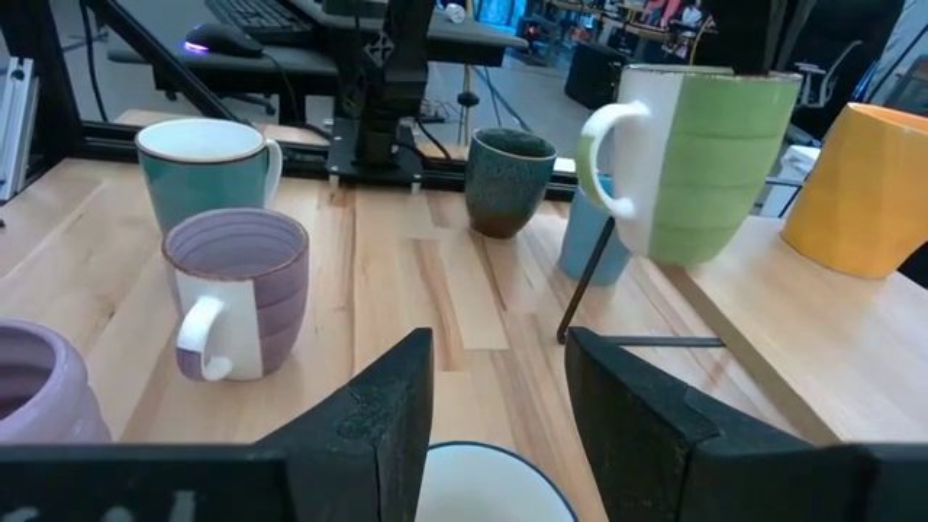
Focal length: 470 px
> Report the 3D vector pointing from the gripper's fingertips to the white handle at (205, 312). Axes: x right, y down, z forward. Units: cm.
(-15.7, 0.9, 16.0)
